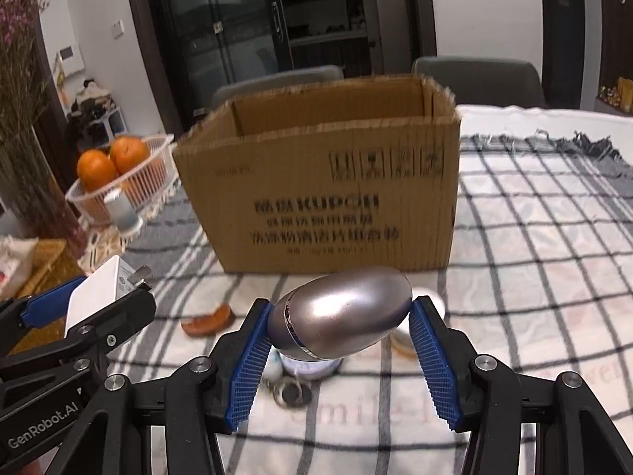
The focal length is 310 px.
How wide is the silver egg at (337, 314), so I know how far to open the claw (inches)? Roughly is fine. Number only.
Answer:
1
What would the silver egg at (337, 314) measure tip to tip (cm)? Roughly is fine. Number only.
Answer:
5
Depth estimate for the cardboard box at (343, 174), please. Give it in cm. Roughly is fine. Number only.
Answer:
22
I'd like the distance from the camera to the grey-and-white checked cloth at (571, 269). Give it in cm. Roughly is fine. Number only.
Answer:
25
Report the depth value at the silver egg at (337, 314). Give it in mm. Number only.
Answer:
92
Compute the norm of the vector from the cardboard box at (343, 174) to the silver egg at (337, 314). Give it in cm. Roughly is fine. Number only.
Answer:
14
